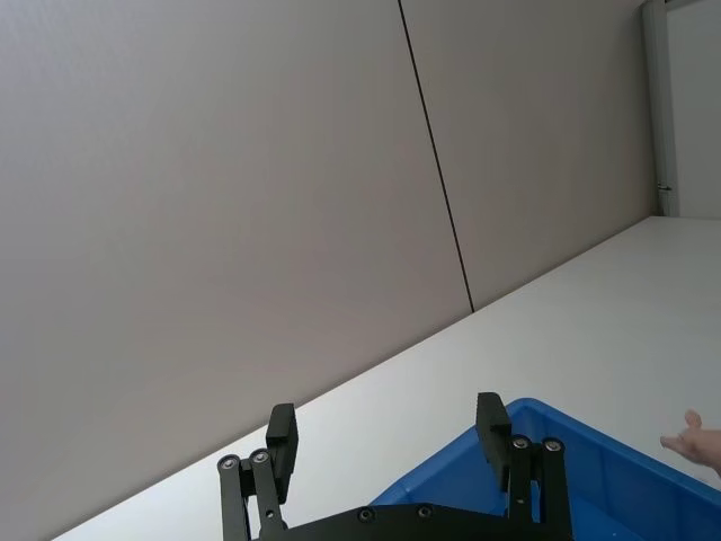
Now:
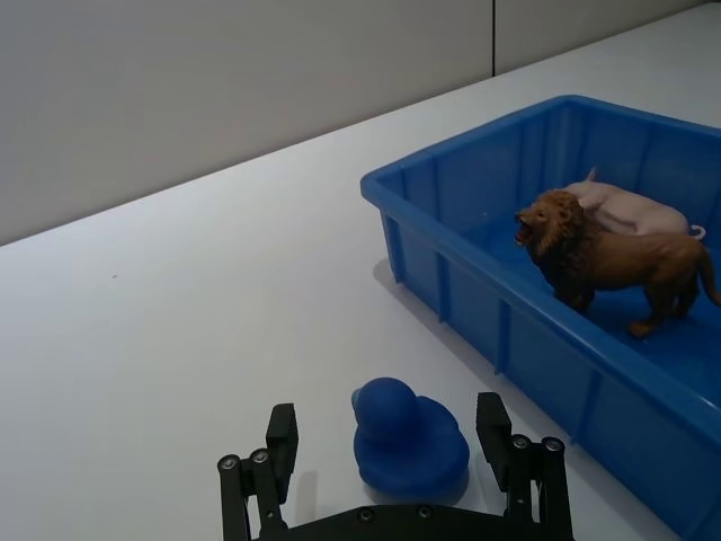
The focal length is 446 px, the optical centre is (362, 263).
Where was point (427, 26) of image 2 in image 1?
[405, 286]
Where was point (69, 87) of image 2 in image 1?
[92, 404]
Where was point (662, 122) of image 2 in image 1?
[609, 447]
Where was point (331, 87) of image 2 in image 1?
[325, 353]
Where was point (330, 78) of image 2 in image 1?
[323, 346]
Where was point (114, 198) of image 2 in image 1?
[126, 493]
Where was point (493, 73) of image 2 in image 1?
[472, 309]
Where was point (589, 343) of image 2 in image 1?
out of view
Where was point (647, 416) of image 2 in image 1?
out of view
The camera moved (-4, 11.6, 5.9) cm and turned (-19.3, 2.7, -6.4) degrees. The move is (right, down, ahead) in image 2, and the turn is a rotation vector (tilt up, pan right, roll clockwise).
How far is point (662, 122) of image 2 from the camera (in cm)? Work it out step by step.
Match in image 1: (609, 447)
Lens distortion: small
Without the rotation = (609, 447) rotated by (19.3, -2.7, 6.4) degrees = (552, 307)
Parallax in y = 307 − 122 = 185 px
Pixels from centre = 307 − 263 = 44 px
Depth = (focal length × move down − pixels from centre × move ahead) / parallax = (446 × 11.6 − 44 × 5.9) / 185 = (5173.6 − 259.6) / 185 = 4914 / 185 = 26.6 cm
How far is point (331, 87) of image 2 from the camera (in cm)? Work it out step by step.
Match in image 1: (325, 353)
Lens distortion: small
Without the rotation = (325, 353) rotated by (19.3, -2.7, 6.4) degrees = (303, 196)
Parallax in y = 196 − 87 = 109 px
Pixels from centre = 196 − 263 = -67 px
Depth = (focal length × move down − pixels from centre × move ahead) / parallax = (446 × 11.6 − (-67) × 5.9) / 109 = (5173.6 − (-395.3)) / 109 = 5568.9 / 109 = 51.1 cm
